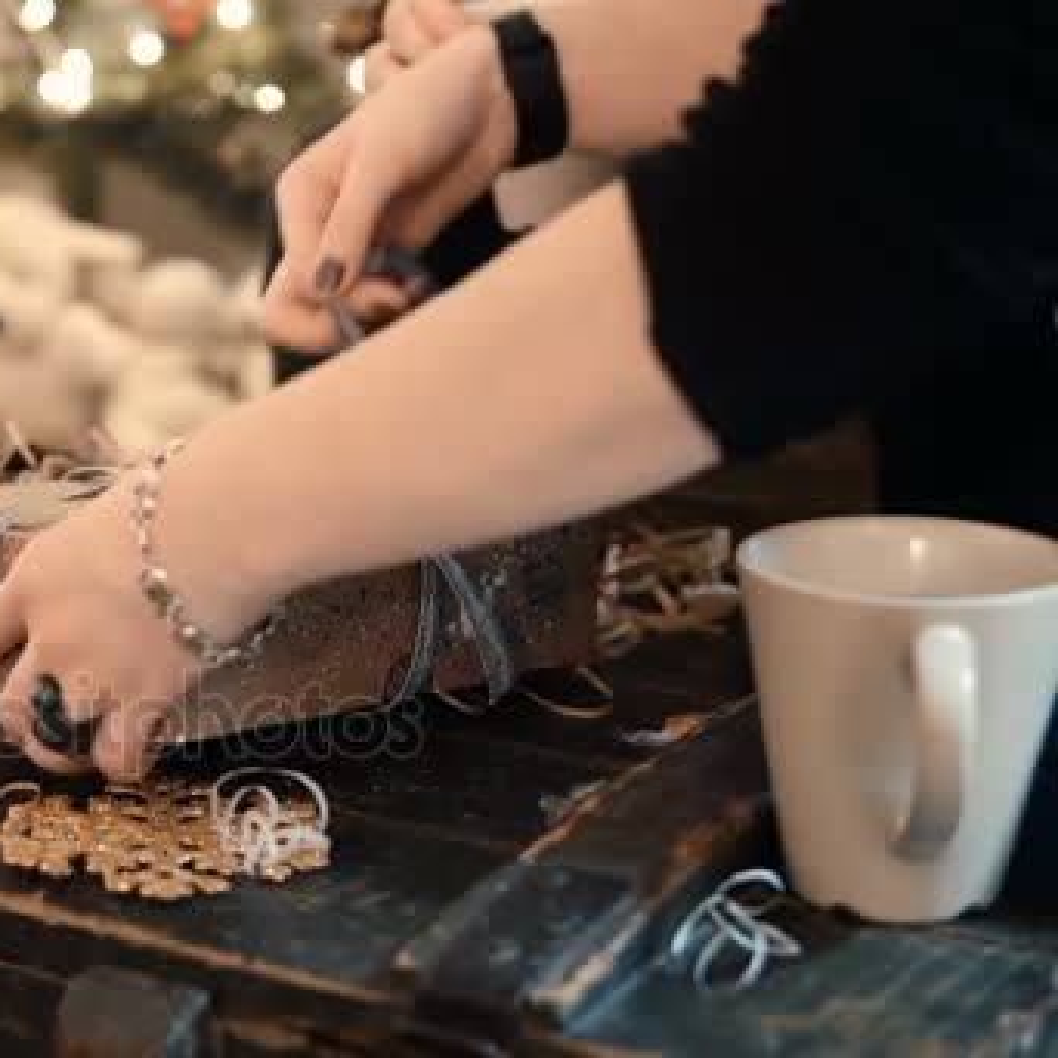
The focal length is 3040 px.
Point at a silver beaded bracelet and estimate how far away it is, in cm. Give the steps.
Pixel: (162, 576)
Edge pixels: (137, 474), (224, 663)
Size in pixels = sqrt((224 - 137)^2 + (663 - 474)^2) = 208 px
Physical size: about 6.1 cm
Depth = focal length * physical size / size in pixels = 3040 * 6.1 / 208 = 89.2 cm
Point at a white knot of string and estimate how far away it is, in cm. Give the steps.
Pixel: (734, 932)
Edge pixels: (694, 979), (781, 880)
Size in pixels = sqrt((781 - 694)^2 + (979 - 880)^2) = 132 px
Physical size: about 3.7 cm
Depth = focal length * physical size / size in pixels = 3040 * 3.7 / 132 = 85.2 cm
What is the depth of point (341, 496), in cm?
84.7
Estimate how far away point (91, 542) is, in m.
0.903
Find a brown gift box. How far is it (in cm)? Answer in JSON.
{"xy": [227, 700], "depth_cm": 96.7}
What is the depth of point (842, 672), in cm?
85.5
